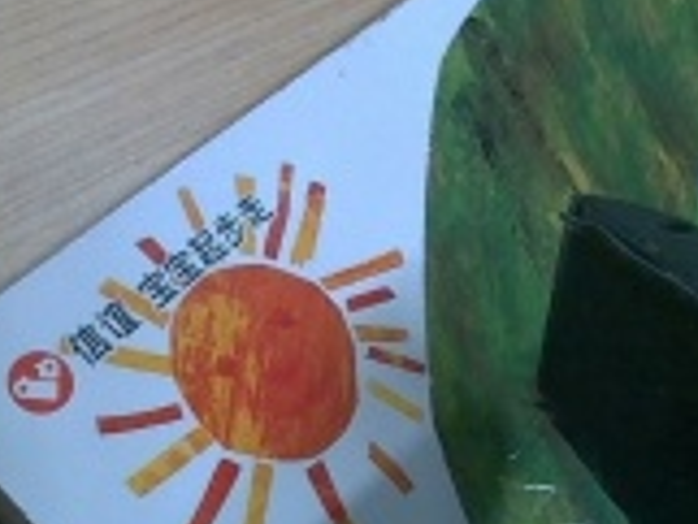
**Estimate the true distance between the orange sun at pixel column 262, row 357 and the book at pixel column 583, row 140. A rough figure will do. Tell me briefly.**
Roughly 63 millimetres.

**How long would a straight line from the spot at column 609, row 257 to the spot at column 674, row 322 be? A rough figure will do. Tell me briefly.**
~9 millimetres

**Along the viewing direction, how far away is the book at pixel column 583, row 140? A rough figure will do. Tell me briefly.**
Its depth is about 142 millimetres.

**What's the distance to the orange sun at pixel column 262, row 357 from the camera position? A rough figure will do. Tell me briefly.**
It's roughly 105 millimetres from the lens.

